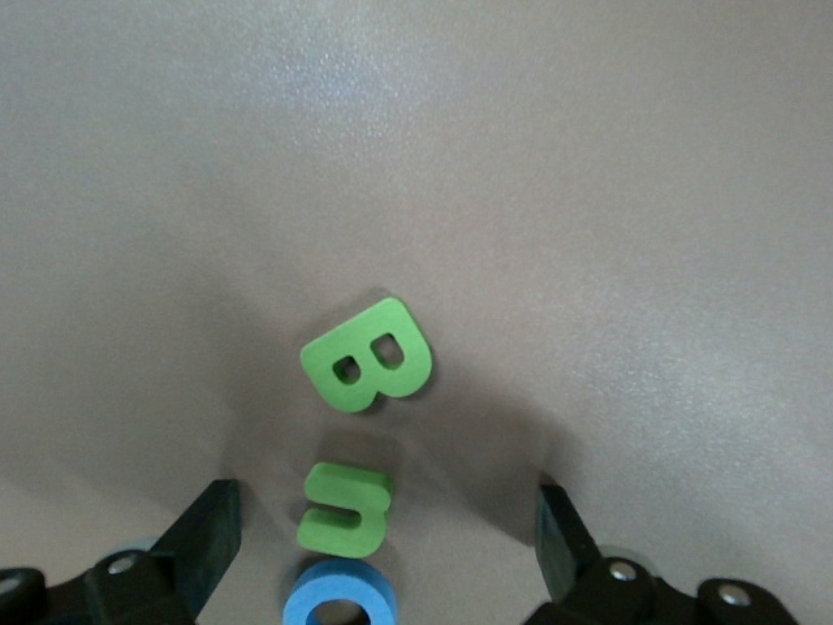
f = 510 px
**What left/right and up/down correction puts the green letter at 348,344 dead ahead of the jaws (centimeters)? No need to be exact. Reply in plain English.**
Aiming the tool tip at the green letter at 348,344 without moving forward requires 1 cm left and 6 cm up.

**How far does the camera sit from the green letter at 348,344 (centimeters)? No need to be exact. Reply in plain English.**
From where the picture was taken, the green letter at 348,344 is about 13 cm away.

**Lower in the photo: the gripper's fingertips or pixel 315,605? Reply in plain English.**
Pixel 315,605 is lower in the photo.

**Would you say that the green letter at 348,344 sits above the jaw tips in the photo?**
Yes.

